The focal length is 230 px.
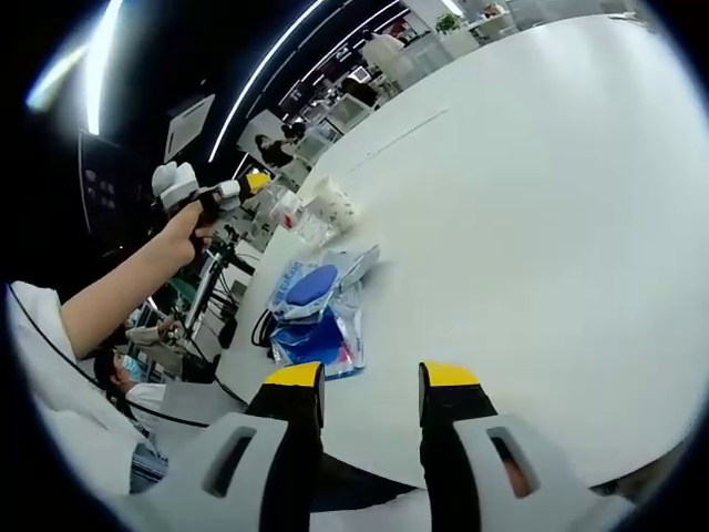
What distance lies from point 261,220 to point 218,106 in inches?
99.32

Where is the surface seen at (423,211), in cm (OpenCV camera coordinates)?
(6.9, -5.7, 26.8)

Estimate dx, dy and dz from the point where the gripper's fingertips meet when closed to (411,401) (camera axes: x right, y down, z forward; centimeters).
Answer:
(2.2, 5.0, 2.0)

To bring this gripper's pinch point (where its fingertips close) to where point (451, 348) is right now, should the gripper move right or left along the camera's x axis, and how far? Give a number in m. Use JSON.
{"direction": "right", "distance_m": 0.050}

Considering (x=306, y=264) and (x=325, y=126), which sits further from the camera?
(x=325, y=126)

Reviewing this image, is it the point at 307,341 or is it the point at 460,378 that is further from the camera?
the point at 307,341

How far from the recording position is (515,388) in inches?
4.06

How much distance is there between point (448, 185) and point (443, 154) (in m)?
0.08

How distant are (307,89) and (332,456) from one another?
3.88 metres

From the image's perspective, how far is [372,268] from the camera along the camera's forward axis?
278mm

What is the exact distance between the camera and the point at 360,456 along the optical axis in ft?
0.46

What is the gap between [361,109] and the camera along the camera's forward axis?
2293mm

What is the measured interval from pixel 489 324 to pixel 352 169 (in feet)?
1.76

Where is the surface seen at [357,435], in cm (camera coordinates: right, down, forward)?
(-0.7, 14.9, 15.7)

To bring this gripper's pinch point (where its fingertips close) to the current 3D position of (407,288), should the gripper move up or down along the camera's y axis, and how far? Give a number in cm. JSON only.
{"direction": "up", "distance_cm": 2.7}

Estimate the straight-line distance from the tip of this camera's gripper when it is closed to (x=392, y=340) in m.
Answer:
0.07

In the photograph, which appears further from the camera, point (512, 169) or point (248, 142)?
point (248, 142)

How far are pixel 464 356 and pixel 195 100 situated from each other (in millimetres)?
3810

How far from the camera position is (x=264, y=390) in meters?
0.08

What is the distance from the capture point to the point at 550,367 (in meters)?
0.09

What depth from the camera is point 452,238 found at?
212 millimetres

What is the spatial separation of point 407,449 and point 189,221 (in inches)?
13.82

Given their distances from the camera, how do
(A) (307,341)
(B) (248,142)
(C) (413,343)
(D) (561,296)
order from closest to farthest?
(D) (561,296) → (C) (413,343) → (A) (307,341) → (B) (248,142)

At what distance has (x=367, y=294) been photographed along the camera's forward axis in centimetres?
25.8

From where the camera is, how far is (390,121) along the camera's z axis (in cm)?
62.8

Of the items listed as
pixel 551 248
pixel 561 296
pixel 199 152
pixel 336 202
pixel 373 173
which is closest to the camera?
pixel 561 296

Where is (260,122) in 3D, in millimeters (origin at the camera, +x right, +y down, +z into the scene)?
(-2405, -3136, 4304)
